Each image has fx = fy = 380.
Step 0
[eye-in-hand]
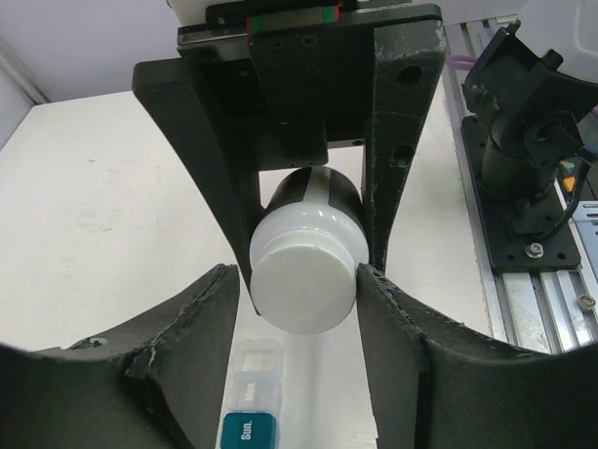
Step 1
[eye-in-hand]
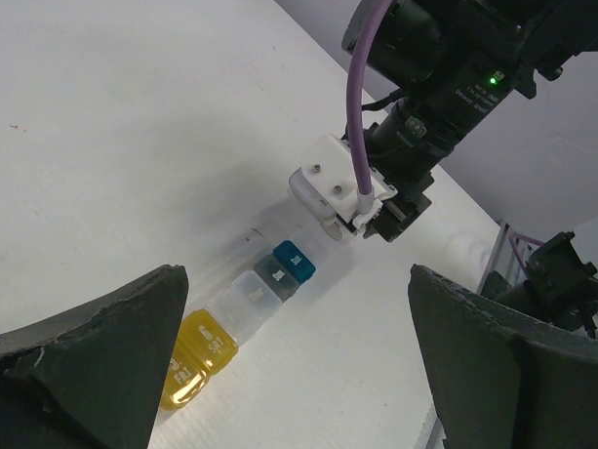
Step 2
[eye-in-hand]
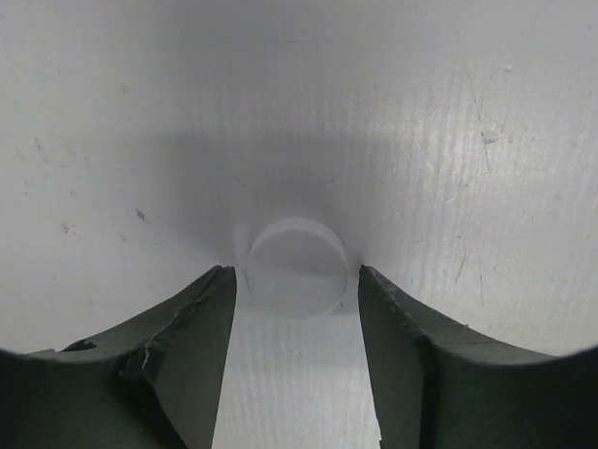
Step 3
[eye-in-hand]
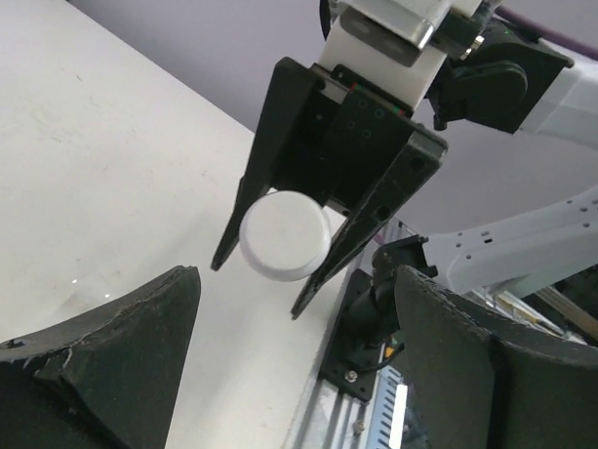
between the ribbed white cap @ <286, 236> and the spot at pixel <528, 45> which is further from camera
The spot at pixel <528, 45>
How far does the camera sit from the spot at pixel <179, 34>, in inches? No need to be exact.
27 inches
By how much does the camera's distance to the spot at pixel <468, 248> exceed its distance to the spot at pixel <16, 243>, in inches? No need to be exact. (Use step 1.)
14 inches
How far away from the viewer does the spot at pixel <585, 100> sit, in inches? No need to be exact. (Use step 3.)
11 inches
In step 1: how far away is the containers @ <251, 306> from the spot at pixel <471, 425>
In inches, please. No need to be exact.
8 inches
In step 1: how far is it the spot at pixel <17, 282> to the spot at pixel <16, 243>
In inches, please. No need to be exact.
1 inch
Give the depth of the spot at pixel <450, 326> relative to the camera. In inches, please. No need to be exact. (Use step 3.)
4 inches
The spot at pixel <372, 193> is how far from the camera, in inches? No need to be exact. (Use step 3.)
8 inches
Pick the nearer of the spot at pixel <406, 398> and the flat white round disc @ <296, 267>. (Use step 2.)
The spot at pixel <406, 398>
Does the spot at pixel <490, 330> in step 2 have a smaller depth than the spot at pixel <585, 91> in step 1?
Yep
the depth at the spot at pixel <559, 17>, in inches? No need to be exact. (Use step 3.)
21 inches
